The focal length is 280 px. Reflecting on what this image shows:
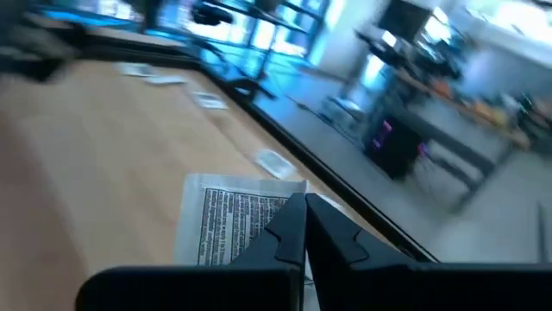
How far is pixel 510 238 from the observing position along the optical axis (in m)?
2.690

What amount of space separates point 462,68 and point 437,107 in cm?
57.5

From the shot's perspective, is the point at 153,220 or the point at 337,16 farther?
the point at 337,16

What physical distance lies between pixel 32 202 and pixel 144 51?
1.426 feet

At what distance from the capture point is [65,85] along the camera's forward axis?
383mm

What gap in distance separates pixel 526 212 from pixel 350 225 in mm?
4457

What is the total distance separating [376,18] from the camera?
326.8 centimetres

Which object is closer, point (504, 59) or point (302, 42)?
point (504, 59)

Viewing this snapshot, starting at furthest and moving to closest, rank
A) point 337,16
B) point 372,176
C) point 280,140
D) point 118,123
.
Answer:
point 337,16
point 372,176
point 280,140
point 118,123

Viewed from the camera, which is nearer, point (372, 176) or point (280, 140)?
point (280, 140)

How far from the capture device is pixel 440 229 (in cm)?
232.7

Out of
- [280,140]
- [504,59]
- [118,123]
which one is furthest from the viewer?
[504,59]

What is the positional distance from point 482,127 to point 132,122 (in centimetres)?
333.1

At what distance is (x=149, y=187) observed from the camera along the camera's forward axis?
0.966 feet

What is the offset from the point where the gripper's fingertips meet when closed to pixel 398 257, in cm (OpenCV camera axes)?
(1.5, 0.3, -5.0)

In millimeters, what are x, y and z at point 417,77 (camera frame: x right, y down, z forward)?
(1503, -865, 3087)

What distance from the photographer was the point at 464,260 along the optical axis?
2.077m

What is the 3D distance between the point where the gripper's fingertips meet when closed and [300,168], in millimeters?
340

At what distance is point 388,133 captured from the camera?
289.6 cm

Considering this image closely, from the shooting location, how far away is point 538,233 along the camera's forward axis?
301.7 centimetres

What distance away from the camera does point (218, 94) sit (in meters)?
0.562

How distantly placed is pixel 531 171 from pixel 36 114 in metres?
4.381

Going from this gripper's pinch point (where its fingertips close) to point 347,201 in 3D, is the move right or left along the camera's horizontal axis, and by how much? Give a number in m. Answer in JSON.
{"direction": "right", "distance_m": 0.087}

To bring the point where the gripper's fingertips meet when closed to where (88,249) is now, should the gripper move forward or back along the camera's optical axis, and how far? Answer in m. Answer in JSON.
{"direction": "forward", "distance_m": 0.108}

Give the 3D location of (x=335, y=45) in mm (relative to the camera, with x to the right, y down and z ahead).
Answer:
(694, -1425, 3618)

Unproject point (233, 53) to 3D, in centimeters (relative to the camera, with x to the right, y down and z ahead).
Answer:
(-59.6, -125.1, 344.9)

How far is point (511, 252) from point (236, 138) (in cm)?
306.5
